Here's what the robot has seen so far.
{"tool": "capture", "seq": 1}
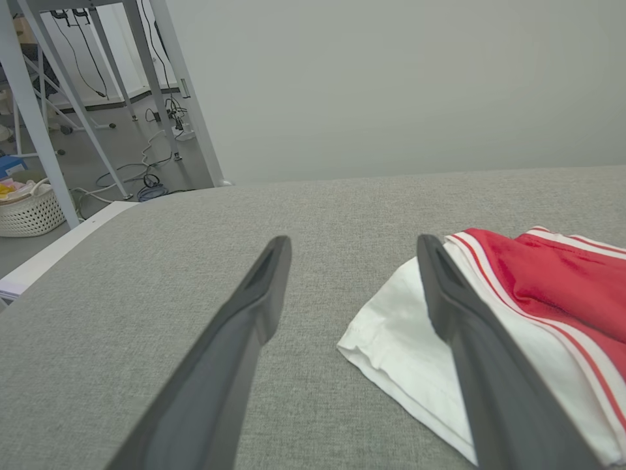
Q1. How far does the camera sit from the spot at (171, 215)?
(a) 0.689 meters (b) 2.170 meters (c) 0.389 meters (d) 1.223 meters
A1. (c)

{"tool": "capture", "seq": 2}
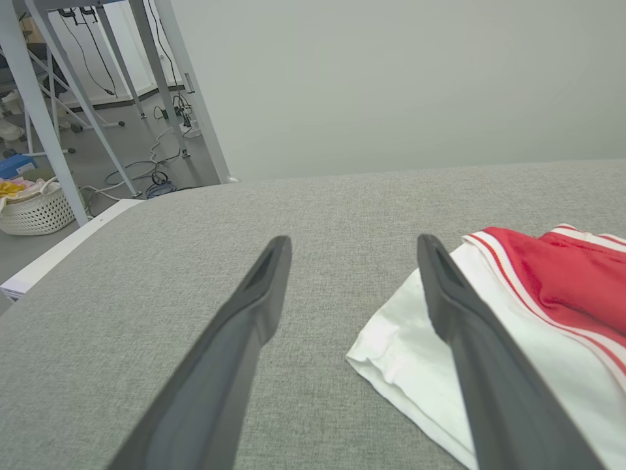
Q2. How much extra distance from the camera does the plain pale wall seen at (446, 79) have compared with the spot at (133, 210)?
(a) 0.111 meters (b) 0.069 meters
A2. (b)

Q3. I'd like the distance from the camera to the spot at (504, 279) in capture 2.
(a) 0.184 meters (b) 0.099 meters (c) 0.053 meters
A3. (a)

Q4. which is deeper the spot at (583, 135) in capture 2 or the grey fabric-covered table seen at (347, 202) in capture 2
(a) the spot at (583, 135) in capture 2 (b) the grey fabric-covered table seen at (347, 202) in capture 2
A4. (a)

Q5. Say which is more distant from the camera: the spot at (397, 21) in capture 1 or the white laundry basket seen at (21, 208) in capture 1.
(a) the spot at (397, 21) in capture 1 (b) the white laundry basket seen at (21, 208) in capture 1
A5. (b)

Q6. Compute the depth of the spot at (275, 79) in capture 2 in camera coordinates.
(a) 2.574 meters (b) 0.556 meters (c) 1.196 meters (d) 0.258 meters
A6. (b)

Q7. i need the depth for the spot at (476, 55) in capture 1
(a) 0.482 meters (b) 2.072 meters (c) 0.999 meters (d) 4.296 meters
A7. (a)

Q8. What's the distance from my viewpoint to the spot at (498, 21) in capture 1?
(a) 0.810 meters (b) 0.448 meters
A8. (b)

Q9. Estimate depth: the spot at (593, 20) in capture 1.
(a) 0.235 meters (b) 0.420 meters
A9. (b)

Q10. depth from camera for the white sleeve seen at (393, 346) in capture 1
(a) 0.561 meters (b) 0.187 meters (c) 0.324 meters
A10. (b)

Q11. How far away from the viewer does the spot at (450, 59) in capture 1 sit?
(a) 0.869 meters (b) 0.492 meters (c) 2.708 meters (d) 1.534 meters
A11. (b)

